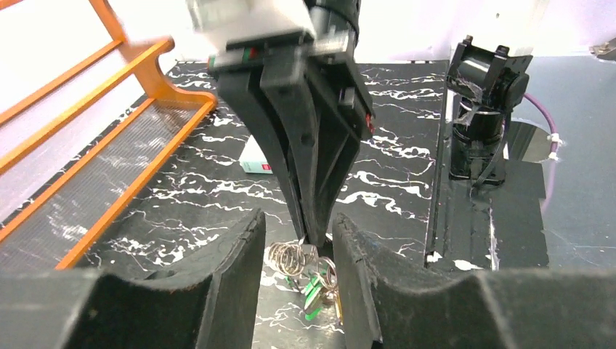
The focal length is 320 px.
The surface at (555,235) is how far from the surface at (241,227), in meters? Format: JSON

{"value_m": 0.400}

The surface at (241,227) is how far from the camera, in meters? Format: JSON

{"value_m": 0.116}

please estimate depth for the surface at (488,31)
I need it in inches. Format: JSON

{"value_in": 14.4}

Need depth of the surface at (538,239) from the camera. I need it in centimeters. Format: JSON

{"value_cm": 35.9}

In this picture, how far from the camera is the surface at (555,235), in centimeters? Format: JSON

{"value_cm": 35.8}

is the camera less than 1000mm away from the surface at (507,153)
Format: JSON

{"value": true}

